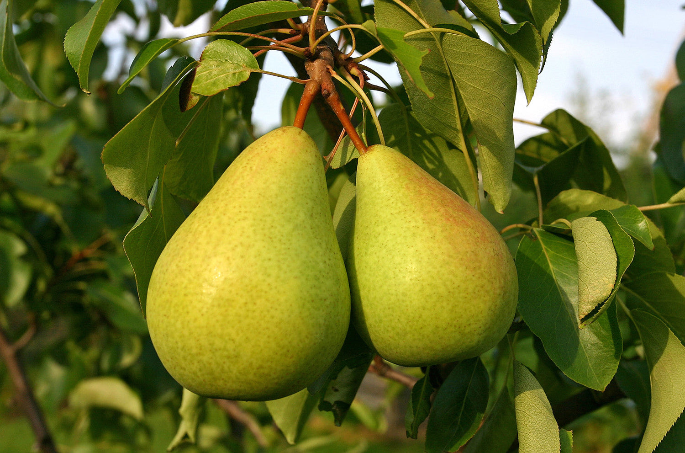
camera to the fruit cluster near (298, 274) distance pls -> 30.2 cm
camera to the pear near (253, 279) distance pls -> 29.6 cm
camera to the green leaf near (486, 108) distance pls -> 35.6 cm
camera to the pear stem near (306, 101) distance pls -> 33.4 cm
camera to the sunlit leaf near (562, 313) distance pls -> 33.5 cm
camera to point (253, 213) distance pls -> 31.4 cm
